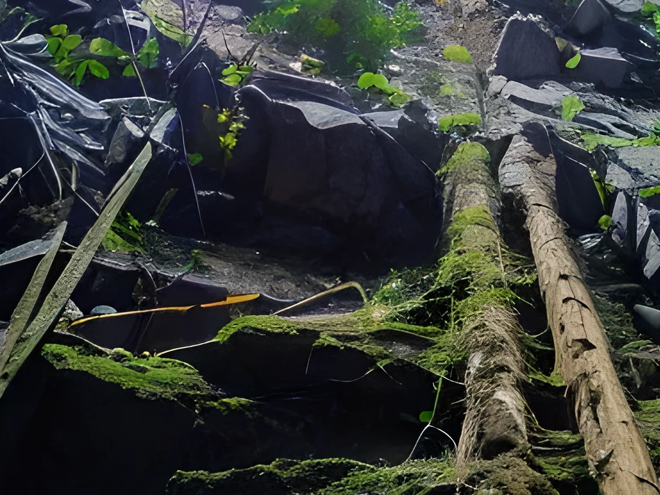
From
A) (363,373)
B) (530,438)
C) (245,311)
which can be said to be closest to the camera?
(530,438)

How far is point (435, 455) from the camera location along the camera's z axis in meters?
2.91

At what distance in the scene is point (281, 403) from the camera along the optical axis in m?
3.03

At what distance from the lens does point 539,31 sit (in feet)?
25.3

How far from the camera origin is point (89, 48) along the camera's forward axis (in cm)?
583

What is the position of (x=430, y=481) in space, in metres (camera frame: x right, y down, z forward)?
(0.32, 0.72, 2.57)

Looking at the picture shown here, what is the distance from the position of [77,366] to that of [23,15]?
14.2ft

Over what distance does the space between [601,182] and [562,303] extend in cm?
205

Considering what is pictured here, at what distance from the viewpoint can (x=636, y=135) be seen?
6.46 meters

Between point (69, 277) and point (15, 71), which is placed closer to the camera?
point (69, 277)

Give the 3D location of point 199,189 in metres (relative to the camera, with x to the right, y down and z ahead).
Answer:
(-0.74, -0.35, 5.04)

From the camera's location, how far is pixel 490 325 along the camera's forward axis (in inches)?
129

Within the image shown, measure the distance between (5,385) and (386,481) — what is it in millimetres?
1223

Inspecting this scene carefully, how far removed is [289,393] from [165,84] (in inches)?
121

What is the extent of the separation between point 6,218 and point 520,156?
2908mm

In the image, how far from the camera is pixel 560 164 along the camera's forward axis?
5189 mm

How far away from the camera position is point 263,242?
15.9 feet

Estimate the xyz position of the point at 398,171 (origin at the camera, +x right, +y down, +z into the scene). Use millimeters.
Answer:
(437, -466, 5038)

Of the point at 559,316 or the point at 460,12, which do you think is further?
the point at 460,12

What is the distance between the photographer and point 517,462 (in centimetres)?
249

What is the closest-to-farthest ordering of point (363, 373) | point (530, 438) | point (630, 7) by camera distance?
point (530, 438)
point (363, 373)
point (630, 7)

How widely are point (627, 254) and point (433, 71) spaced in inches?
134

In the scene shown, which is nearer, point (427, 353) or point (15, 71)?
point (427, 353)
